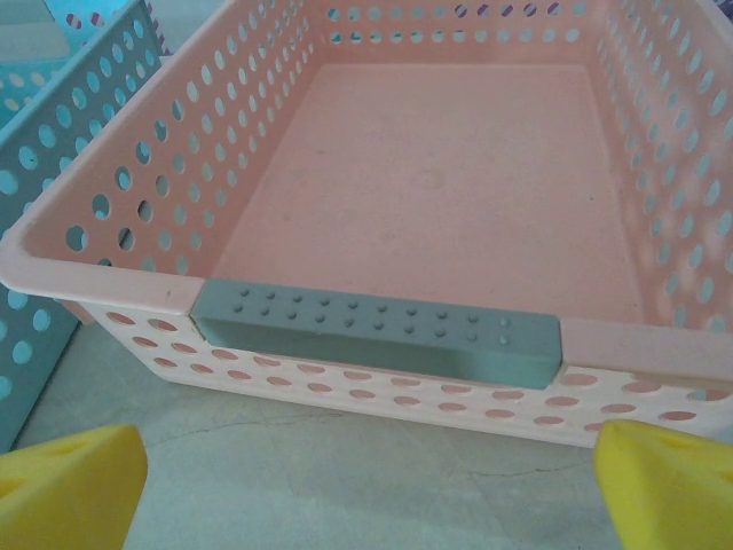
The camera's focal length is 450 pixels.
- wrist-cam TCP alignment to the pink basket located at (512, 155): right: 8.2 cm, up: 2.3 cm
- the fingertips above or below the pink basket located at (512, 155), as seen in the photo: below
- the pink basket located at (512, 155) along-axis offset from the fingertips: 18.8 cm
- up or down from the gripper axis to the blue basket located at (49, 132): up
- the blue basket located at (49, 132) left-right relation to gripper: left
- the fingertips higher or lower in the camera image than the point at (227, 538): higher
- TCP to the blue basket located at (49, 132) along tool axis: 12.0 cm
